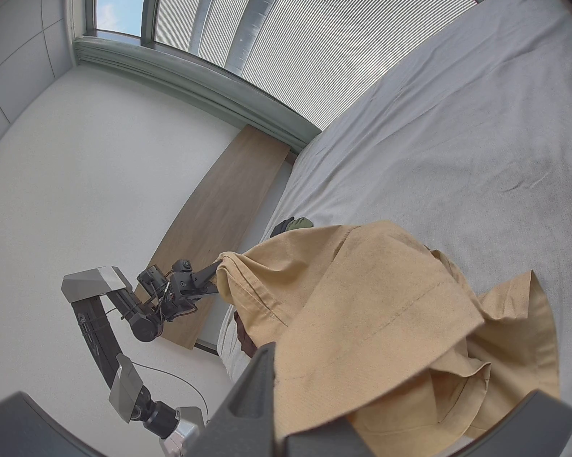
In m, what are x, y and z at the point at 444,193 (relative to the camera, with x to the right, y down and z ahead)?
(0.243, -0.059, 0.237)

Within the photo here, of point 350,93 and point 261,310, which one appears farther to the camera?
point 350,93

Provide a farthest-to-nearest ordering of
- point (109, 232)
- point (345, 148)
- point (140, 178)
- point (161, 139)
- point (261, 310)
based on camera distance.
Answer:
point (161, 139) > point (140, 178) > point (109, 232) > point (345, 148) > point (261, 310)

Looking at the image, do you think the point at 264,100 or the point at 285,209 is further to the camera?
the point at 264,100

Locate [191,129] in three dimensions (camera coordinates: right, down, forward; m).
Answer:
(-0.679, -0.743, 1.206)

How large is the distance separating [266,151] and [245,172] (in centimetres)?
26.5

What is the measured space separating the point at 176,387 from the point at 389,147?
1375mm

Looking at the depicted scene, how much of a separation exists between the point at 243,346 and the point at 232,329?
278 millimetres

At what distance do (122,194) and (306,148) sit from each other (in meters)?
1.236

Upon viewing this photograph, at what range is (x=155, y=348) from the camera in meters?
0.717

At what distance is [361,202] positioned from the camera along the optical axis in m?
0.424

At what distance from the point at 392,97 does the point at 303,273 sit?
2.291 feet

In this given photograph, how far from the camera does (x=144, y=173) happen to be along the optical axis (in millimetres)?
959

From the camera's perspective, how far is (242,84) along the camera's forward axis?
1.088 m

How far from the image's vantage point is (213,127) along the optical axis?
130.1 cm

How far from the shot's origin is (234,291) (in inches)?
9.29

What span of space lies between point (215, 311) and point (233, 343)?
295mm

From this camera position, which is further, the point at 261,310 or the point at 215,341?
the point at 215,341

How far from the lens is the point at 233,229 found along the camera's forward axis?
3.448ft

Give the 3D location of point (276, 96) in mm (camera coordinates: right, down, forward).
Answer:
(-62, -947, 1198)

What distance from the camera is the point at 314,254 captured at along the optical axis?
26.5cm

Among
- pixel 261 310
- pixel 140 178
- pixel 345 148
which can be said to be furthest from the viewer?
pixel 140 178

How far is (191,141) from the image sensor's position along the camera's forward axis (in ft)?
3.865
